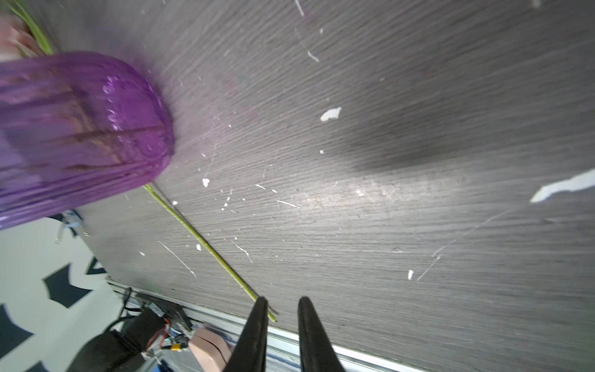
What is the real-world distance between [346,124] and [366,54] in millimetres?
33

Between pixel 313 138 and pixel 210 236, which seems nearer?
pixel 313 138

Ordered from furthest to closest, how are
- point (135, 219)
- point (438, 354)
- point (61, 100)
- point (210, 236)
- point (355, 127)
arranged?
1. point (135, 219)
2. point (210, 236)
3. point (438, 354)
4. point (61, 100)
5. point (355, 127)

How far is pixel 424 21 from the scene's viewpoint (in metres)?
0.088

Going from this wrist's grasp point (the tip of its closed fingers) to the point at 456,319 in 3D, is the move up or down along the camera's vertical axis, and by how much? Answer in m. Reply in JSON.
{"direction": "down", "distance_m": 0.033}

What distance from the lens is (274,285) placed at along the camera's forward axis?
0.225m

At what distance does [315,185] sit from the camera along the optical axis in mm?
147

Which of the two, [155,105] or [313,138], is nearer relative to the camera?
[313,138]

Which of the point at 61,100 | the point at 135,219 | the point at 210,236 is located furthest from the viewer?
the point at 135,219

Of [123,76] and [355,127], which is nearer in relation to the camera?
[355,127]

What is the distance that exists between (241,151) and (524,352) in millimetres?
224

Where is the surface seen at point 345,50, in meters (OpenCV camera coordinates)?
(0.030, -0.066, 0.105)

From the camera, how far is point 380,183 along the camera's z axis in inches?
4.94

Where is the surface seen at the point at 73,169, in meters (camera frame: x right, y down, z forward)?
(-0.151, -0.013, 0.148)

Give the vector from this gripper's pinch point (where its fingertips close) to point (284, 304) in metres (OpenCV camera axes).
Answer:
(0.000, 0.071, 0.137)

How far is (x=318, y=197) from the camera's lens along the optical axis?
0.151 m

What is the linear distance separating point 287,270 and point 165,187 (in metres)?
0.166

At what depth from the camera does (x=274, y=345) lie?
0.933ft

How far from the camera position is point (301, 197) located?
0.158 meters

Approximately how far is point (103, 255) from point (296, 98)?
2.124 feet

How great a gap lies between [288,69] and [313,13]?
0.091ft

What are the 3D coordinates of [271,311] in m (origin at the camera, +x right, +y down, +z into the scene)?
(-0.018, 0.140, 0.252)

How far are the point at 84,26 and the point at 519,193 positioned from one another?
0.338m

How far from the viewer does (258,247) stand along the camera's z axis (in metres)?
0.208

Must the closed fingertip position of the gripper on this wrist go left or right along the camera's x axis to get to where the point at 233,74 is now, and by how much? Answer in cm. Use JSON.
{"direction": "left", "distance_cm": 3.4}

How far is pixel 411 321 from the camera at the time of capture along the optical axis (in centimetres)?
15.9

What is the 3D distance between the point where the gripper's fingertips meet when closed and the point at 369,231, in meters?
0.080
